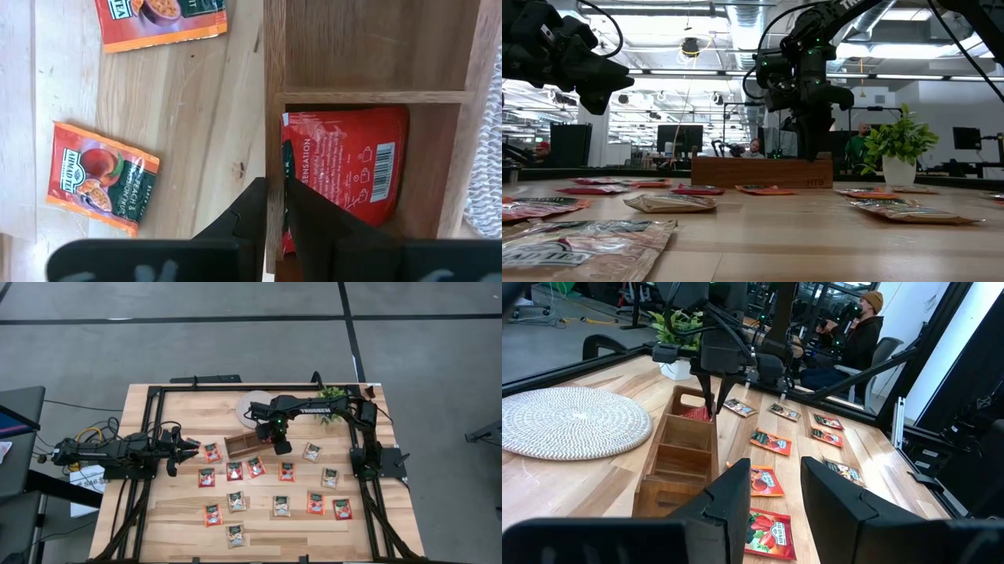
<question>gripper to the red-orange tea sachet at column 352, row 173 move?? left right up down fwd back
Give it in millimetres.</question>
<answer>Right 35 mm, up 2 mm and forward 8 mm.</answer>
